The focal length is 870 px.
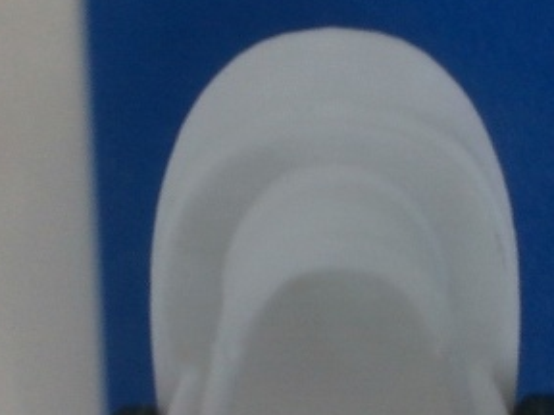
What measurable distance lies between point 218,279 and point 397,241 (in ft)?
0.099

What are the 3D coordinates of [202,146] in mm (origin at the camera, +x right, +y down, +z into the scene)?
(-12, -10, 145)

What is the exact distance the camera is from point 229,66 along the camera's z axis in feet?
0.483

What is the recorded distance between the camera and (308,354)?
128 millimetres

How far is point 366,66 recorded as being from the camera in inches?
5.60

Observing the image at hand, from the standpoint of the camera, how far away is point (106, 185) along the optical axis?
15.4 centimetres

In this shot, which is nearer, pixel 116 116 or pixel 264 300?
pixel 264 300

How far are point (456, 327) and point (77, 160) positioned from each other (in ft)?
0.232

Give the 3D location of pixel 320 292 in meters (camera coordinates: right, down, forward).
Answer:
(0.006, 0.013, 0.128)

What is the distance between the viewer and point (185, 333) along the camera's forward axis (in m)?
0.146

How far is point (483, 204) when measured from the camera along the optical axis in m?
0.144

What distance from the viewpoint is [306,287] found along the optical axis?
0.128m

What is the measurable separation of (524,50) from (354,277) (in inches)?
1.85

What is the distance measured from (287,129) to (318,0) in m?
0.022

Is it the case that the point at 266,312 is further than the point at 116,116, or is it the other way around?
the point at 116,116

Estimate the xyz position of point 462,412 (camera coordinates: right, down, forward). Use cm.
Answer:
(2.8, 3.1, 13.1)

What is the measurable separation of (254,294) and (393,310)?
0.069 feet

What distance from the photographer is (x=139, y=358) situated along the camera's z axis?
161 millimetres

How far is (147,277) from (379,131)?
0.050m

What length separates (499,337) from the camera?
149 millimetres
